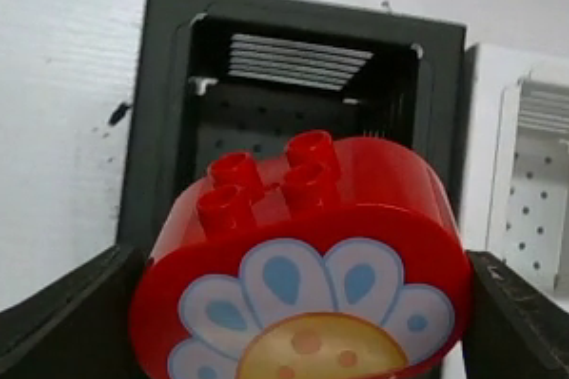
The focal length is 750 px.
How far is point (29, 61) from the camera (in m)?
0.357
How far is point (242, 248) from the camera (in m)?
0.129
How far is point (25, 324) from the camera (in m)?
0.101
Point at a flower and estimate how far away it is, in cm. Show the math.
Pixel: (305, 322)
Opposite edges: (183, 341), (424, 285)
Apparent size = sqrt((424 - 183)**2 + (341 - 285)**2) = 247 px
True size ~ 4.5 cm
Depth = focal length * true size / apparent size = 750 * 4.5 / 247 = 13.7 cm
